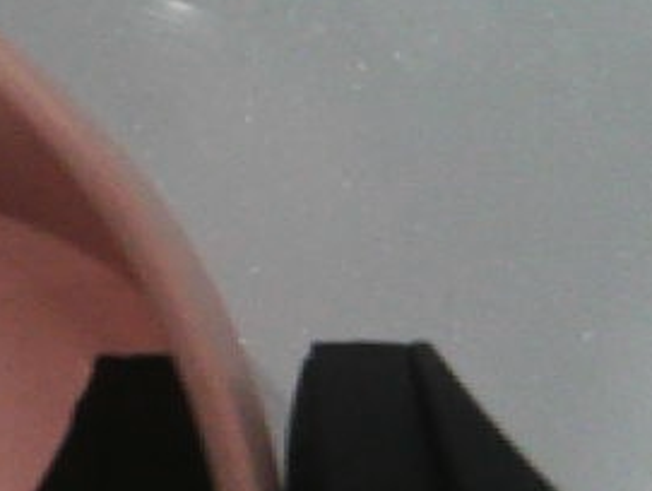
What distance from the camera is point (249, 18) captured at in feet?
0.553

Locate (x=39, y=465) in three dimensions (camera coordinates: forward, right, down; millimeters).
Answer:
(157, -37, 29)

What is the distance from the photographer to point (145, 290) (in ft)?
0.492

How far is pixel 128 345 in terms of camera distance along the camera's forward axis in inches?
6.01

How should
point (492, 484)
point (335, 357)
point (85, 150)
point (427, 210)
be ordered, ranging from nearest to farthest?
point (492, 484)
point (335, 357)
point (85, 150)
point (427, 210)

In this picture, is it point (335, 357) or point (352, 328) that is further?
point (352, 328)

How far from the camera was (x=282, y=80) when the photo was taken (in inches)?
6.66

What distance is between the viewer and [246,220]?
0.565 ft

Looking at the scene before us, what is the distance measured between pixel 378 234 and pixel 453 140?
17 millimetres

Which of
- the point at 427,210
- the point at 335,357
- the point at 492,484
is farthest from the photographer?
the point at 427,210

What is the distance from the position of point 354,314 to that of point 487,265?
20 millimetres

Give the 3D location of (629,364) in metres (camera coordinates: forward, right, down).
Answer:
(0.169, 0.041, 0.016)

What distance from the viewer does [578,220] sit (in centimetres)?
16.7

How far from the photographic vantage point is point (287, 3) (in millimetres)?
168

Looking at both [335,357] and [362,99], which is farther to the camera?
[362,99]

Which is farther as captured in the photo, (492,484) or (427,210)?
(427,210)

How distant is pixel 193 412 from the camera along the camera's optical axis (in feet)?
0.342

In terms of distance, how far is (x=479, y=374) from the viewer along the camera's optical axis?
171 millimetres

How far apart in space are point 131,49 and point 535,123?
59 mm

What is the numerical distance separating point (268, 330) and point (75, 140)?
43 mm

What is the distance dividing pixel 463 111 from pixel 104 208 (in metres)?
0.052

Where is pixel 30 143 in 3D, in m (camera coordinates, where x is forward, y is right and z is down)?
(0.145, -0.037, -0.013)

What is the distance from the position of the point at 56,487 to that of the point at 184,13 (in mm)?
92
